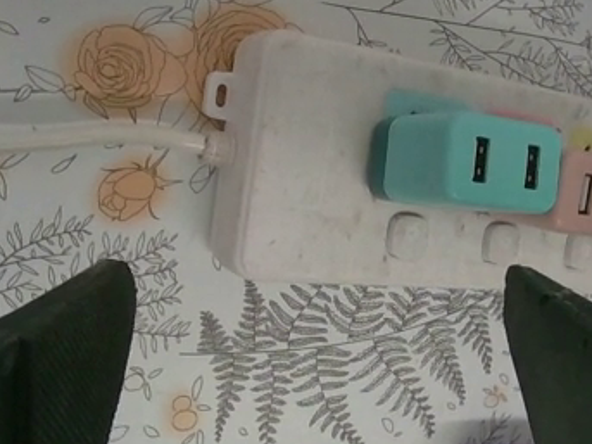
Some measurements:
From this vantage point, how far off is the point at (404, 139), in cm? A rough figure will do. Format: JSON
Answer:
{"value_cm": 20}
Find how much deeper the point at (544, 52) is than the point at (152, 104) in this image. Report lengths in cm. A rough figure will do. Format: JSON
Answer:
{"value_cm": 6}
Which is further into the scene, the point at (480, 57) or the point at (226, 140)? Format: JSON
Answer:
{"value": "point at (480, 57)"}
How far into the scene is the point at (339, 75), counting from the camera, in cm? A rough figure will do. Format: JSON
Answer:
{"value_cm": 21}
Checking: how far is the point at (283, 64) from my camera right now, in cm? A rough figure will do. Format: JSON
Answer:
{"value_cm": 20}
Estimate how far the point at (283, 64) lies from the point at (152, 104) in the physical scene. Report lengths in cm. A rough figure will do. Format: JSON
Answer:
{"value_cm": 5}
